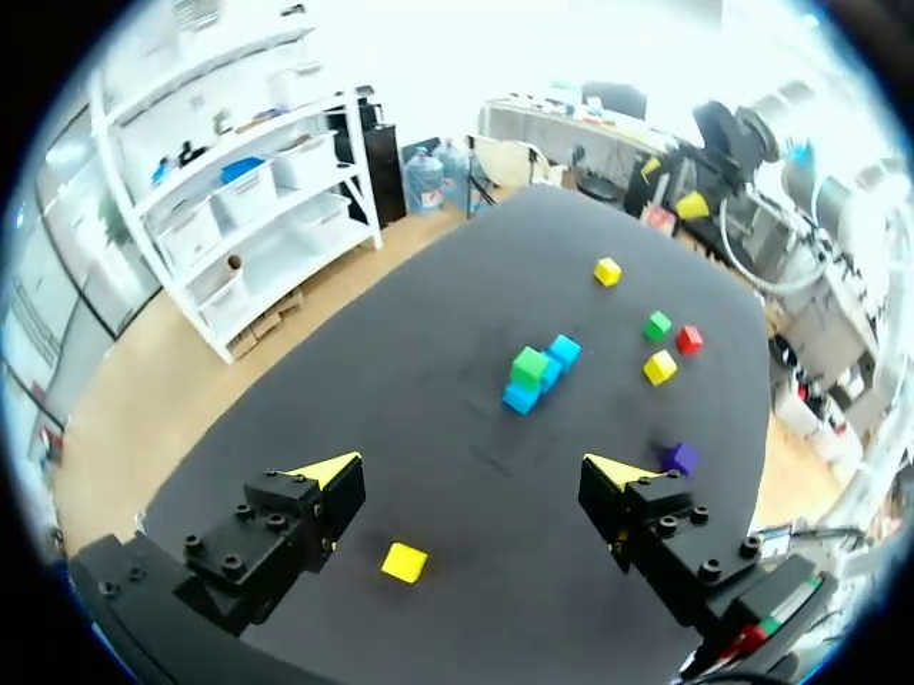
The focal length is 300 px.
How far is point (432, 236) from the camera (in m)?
1.788
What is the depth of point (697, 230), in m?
1.402
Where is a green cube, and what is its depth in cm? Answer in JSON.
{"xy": [529, 367], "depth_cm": 30.1}
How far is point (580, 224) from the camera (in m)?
0.587
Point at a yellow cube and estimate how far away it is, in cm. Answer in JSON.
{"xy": [404, 562], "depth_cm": 21.2}
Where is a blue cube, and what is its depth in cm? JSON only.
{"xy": [519, 398], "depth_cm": 32.0}
